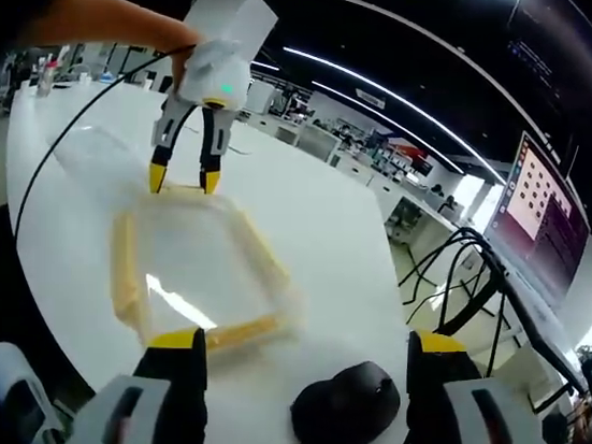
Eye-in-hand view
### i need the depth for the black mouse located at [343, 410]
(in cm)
10.6

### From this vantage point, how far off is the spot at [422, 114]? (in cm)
387.2

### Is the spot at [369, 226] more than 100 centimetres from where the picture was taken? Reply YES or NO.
NO

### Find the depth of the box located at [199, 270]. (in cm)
19.4

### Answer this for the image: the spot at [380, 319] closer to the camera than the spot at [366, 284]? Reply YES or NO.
YES

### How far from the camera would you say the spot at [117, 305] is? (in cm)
12.0

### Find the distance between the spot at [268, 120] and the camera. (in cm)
249.6

